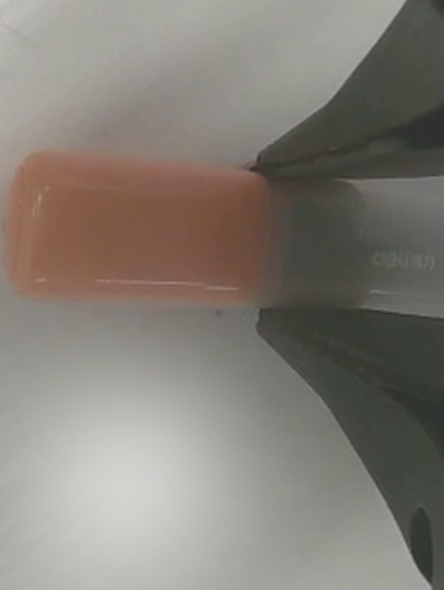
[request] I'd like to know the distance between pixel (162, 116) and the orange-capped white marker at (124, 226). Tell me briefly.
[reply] About 2.5 cm, straight-line.
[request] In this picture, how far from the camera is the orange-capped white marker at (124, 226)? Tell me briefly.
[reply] That's 12.7 cm.
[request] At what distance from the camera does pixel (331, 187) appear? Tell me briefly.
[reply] 14.6 cm, roughly.
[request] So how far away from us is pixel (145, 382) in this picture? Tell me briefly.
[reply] Maybe 14.5 cm.
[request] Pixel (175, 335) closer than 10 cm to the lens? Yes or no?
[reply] no
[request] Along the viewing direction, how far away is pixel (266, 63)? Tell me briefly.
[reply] 14.7 cm, roughly.
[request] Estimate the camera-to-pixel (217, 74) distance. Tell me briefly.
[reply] 14.3 cm or so.
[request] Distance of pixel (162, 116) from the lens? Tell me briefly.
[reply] About 14.0 cm from the camera.
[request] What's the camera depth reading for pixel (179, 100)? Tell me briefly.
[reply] I'd estimate 14.1 cm.
